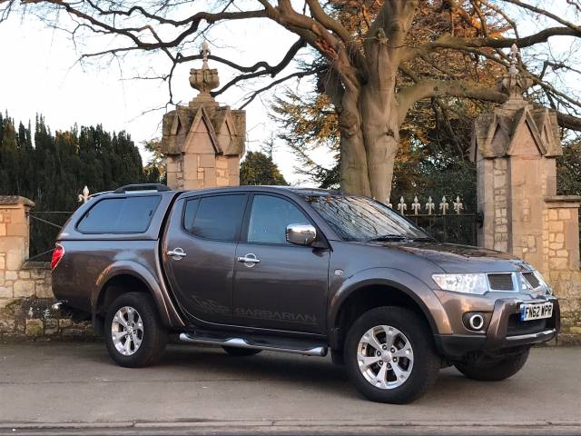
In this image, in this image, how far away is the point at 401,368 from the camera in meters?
6.44

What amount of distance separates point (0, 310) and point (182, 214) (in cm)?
402

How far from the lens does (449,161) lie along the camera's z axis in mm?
26047

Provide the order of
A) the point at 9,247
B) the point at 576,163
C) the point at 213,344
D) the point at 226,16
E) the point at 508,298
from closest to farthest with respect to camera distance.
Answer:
the point at 508,298, the point at 213,344, the point at 9,247, the point at 226,16, the point at 576,163

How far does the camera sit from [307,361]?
9086mm

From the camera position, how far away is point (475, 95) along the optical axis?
56.0 ft

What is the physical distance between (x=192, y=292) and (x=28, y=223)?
14.6 ft

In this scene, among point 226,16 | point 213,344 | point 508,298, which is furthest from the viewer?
point 226,16

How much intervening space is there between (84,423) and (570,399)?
13.4ft

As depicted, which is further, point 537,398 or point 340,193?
point 340,193

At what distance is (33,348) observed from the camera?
1012 cm

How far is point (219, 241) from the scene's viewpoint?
7770mm

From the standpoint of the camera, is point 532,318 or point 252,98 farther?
point 252,98

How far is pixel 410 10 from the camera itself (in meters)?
16.1

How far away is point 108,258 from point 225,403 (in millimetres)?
2812

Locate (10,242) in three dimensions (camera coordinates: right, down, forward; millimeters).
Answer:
(-3912, 336, 10867)

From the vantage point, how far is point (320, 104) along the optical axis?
30016 millimetres

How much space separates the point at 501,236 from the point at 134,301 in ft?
19.5

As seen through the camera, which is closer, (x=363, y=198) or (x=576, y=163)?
(x=363, y=198)

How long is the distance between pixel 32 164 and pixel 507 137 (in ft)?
57.8

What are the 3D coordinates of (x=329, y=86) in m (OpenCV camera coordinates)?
(0.85, -2.89, 17.14)

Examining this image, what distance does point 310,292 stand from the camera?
22.8 feet

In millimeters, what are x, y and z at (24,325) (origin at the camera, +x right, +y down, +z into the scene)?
(-3656, 1481, 10711)
